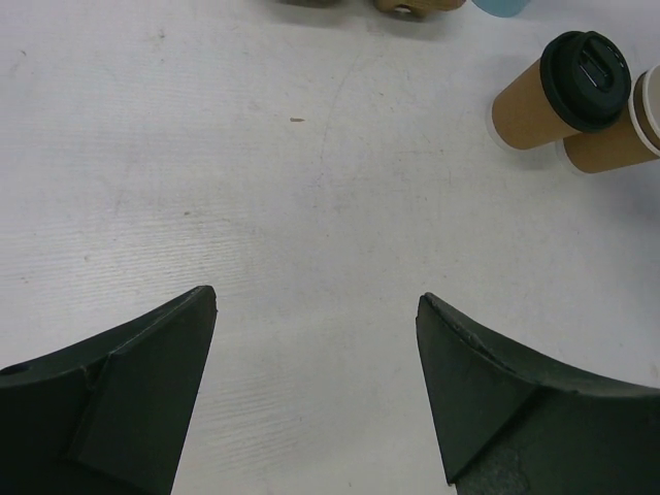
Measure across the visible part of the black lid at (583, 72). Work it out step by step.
Real size ≈ 8.6 cm
Opposite edges: (564, 34), (609, 125)
Size in the image = sqrt((609 - 564)^2 + (125 - 34)^2) = 102 px
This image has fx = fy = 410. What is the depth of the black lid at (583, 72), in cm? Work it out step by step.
Depth = focal length * real size / size in the image = 410 * 8.6 / 102 = 34.6 cm
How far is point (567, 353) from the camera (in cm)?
41.2
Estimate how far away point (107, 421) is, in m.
0.079
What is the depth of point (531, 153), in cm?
43.5
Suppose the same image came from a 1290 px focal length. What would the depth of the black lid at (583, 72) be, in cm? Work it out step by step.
Depth = focal length * real size / size in the image = 1290 * 8.6 / 102 = 108.8 cm
